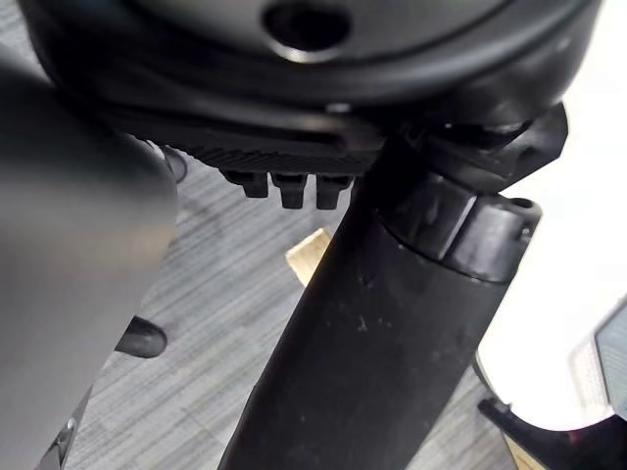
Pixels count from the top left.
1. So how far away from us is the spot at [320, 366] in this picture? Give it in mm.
67 mm
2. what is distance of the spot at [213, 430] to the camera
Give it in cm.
71.7 cm
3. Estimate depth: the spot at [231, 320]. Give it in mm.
655 mm
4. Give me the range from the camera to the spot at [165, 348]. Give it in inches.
24.6 in
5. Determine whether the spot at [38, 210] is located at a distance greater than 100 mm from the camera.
No
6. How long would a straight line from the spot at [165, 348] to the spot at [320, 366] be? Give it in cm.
68.0 cm
